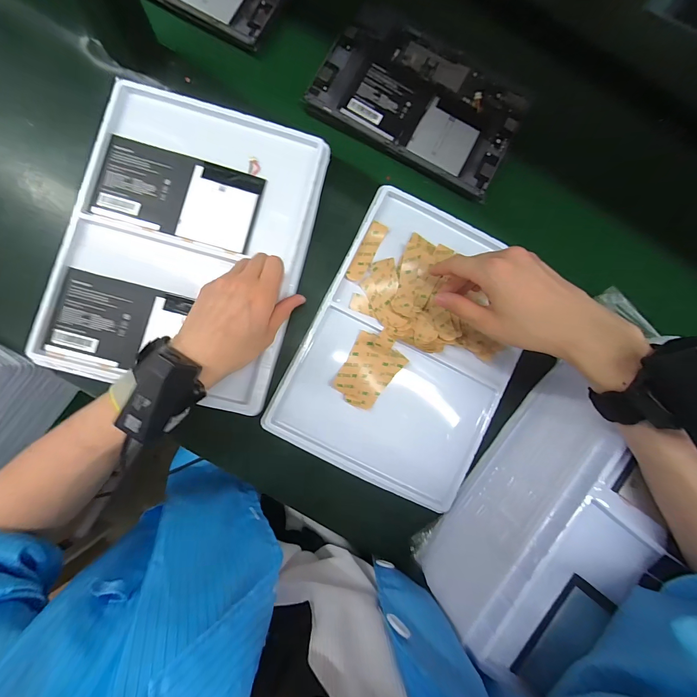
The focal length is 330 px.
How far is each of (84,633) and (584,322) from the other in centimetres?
40.6

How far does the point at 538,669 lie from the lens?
0.857ft

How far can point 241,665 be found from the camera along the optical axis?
0.566 ft

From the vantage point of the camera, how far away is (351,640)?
227 millimetres

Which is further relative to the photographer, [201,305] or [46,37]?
[46,37]

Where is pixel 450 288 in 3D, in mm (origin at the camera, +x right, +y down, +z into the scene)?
(113, -66, 368)

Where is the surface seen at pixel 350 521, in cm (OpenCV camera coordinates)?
(0.3, 21.4, 41.2)

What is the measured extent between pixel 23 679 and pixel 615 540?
0.394 meters

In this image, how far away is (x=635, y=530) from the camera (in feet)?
0.873

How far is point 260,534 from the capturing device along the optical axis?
30.1cm

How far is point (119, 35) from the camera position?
364 mm

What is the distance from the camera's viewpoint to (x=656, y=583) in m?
0.268

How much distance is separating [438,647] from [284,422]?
0.240 meters

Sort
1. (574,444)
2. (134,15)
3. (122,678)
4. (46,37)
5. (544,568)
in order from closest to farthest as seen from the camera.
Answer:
(122,678) → (544,568) → (574,444) → (134,15) → (46,37)

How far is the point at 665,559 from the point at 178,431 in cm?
50.7

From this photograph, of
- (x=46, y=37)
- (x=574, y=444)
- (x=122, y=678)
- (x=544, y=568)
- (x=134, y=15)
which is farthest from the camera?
(x=46, y=37)

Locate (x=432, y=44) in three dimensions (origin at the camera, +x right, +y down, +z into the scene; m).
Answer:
(0.111, -0.401, 0.441)

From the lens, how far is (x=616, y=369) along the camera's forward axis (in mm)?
250

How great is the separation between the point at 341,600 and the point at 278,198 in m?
0.397

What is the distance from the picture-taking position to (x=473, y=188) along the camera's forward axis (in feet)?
1.407

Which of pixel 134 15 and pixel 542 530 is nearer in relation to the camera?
pixel 542 530

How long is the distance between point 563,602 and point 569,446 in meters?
0.126

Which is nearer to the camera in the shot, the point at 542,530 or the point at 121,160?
the point at 542,530
